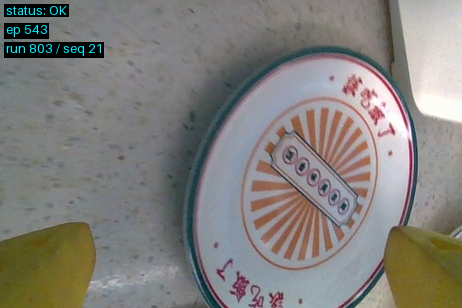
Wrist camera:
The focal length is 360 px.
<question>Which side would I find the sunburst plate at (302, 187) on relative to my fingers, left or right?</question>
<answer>right</answer>
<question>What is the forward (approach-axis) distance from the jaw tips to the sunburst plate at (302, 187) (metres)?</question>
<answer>about 0.112 m</answer>
